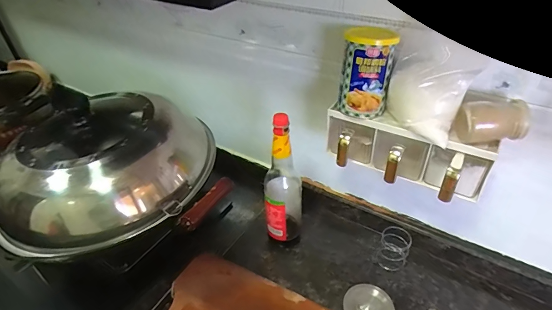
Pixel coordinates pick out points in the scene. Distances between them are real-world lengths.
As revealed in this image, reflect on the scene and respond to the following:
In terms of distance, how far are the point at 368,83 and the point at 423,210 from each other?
31.0 centimetres

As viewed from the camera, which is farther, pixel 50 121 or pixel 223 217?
pixel 223 217

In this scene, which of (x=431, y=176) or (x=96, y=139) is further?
(x=96, y=139)

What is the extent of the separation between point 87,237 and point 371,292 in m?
0.458

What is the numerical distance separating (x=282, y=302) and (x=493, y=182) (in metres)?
0.401

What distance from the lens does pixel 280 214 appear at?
63.9 centimetres

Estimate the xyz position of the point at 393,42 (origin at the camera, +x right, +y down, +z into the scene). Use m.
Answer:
(0.164, -0.157, 0.483)

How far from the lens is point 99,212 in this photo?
1.771 ft

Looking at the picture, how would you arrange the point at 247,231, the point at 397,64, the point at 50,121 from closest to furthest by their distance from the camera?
the point at 397,64
the point at 50,121
the point at 247,231

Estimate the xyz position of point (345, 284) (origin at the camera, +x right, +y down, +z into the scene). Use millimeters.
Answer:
(127, 237, 637)

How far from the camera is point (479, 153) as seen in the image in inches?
18.18

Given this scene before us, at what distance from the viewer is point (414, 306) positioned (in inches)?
23.65

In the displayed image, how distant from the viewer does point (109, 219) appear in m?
0.537

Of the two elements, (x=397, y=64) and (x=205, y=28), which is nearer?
(x=397, y=64)

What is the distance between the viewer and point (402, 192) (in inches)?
26.71

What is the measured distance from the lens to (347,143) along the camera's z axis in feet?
1.796

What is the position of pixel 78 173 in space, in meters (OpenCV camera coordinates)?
(-0.294, 0.028, 0.517)

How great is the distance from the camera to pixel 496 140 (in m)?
0.462

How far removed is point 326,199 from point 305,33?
1.189ft

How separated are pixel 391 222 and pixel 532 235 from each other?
0.751 ft

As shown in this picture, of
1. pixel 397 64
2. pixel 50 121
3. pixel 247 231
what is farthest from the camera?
pixel 247 231

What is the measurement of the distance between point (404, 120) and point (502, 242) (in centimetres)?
32.9

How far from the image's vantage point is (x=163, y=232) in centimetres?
68.6
